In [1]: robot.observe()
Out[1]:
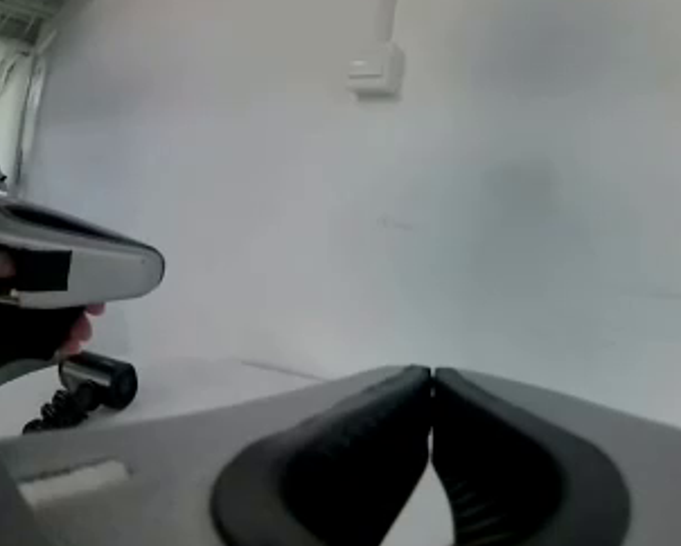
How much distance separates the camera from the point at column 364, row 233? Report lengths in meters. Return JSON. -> {"value_m": 0.598}
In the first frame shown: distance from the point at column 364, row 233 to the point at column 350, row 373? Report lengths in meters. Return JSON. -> {"value_m": 0.265}
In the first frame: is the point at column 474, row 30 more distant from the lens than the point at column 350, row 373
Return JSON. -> {"value": false}
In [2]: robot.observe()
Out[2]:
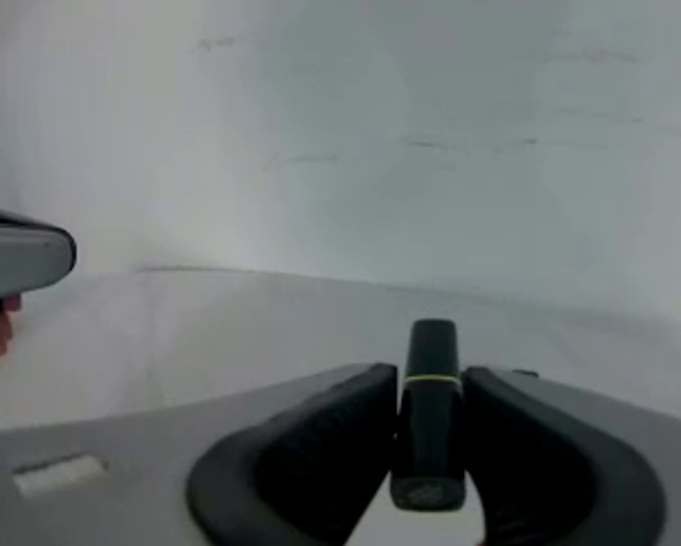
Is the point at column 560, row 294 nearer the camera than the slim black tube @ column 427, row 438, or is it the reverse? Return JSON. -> {"value": "slim black tube @ column 427, row 438"}
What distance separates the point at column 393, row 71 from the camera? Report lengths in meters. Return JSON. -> {"value_m": 0.298}
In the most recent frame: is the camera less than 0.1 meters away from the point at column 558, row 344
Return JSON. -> {"value": false}
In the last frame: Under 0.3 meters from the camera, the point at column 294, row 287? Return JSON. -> {"value": false}
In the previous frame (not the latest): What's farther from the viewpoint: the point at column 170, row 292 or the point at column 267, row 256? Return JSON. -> {"value": "point at column 170, row 292"}
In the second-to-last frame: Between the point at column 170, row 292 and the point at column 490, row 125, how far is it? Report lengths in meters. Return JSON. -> {"value_m": 0.936}
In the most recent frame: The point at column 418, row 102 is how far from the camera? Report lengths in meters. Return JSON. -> {"value_m": 0.303}
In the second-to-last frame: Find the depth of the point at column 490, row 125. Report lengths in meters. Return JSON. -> {"value_m": 0.445}
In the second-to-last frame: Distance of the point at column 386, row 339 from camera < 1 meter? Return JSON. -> {"value": true}
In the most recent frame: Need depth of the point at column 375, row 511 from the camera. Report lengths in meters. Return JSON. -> {"value_m": 0.206}
